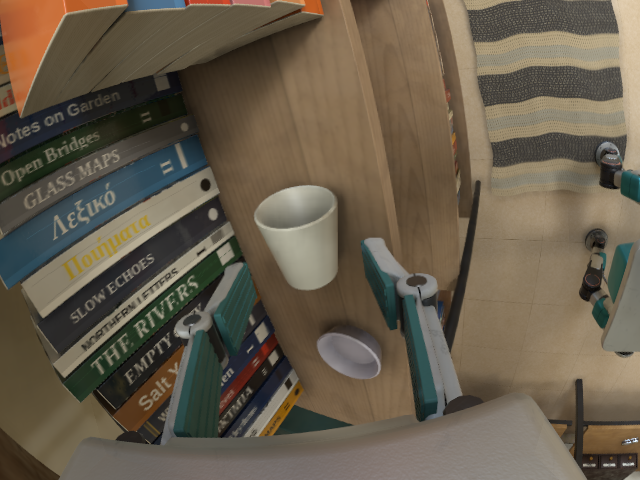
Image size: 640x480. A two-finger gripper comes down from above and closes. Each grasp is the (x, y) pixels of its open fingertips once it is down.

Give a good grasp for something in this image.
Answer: [[317, 325], [392, 365]]

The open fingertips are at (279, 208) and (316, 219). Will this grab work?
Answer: No

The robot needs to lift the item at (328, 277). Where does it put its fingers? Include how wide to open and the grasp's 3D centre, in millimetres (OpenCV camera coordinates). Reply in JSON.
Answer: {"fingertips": [[253, 222], [356, 256]], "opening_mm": 90, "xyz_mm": [-14, -1, 236]}

